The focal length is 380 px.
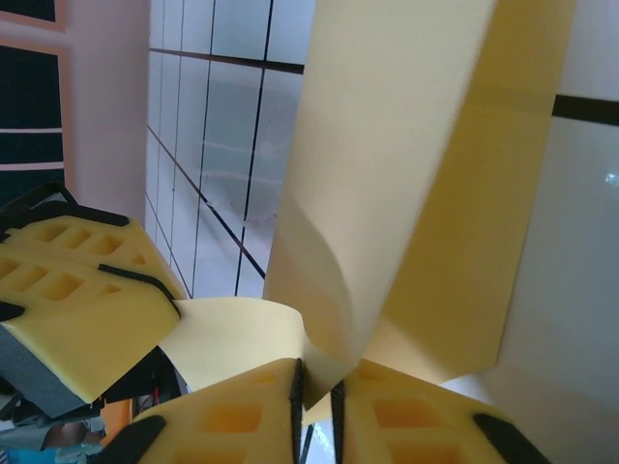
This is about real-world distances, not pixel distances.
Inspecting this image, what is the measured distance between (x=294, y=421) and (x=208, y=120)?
249mm

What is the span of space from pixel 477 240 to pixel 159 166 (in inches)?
17.68

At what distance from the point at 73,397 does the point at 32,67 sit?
24.03 inches

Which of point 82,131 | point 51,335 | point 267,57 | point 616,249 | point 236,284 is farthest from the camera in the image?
point 82,131

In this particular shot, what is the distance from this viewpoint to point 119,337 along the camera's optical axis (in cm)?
10.8

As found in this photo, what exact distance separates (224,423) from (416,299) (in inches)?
2.32

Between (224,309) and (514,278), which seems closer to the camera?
(514,278)

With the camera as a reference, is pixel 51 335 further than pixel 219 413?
Yes

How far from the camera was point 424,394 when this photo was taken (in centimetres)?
7.0

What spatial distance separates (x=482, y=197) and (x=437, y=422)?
0.162ft

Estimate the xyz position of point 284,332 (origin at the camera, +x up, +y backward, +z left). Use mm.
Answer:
(-25, -101, 6)

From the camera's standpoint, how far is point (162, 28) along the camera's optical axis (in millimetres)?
426

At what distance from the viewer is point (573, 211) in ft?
0.23

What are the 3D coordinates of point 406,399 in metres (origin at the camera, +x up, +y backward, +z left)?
(-0.030, -0.069, -0.018)

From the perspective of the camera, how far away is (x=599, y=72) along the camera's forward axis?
66 millimetres

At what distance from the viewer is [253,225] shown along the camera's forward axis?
20.8 cm

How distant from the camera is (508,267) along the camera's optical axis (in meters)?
0.08

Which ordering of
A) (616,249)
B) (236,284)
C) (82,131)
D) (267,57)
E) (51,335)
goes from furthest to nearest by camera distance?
(82,131)
(236,284)
(267,57)
(51,335)
(616,249)

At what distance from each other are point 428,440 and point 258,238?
0.509 ft

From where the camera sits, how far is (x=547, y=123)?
0.243 feet

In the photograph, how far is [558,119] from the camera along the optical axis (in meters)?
0.07

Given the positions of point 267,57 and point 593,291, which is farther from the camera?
point 267,57

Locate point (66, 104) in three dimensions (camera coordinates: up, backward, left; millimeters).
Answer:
(201, -578, 371)
